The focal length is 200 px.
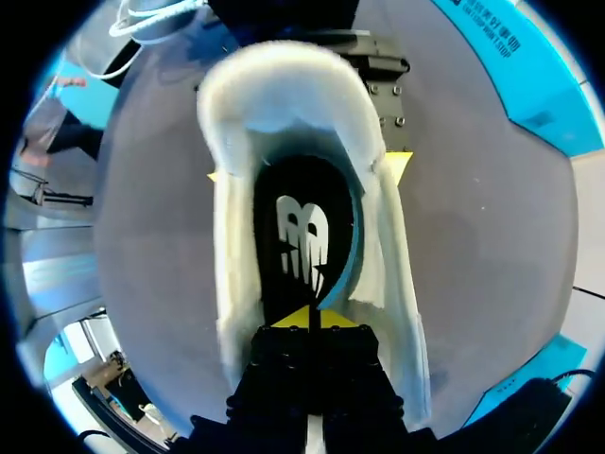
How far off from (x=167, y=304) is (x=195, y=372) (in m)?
0.10

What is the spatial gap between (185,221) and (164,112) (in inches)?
5.91

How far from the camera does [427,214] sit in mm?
146

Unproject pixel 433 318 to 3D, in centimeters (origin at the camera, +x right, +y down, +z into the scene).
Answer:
(11.0, 8.0, 15.1)

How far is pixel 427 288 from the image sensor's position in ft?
0.49

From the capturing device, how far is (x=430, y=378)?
0.505 ft

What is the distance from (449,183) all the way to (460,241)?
0.176ft

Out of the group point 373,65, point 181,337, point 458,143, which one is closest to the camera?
point 373,65

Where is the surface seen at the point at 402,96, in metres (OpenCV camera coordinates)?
(0.081, -0.127, 0.141)

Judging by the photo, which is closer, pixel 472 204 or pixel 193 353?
pixel 472 204

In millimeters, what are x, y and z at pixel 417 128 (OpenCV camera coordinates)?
(90, -92, 142)

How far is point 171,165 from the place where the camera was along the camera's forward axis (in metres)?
0.16

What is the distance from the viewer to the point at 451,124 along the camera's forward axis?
0.456 feet

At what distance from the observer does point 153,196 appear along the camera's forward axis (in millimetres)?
160

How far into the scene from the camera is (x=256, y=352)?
0.227ft

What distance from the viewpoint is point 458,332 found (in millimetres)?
149

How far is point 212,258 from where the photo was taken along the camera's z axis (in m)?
0.16

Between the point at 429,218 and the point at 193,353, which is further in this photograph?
the point at 193,353

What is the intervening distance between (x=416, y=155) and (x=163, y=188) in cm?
24.5

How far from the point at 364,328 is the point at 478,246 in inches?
5.92

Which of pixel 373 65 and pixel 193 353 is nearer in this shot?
pixel 373 65

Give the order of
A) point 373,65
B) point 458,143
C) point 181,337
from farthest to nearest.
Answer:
point 181,337
point 458,143
point 373,65

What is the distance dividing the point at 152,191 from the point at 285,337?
204mm
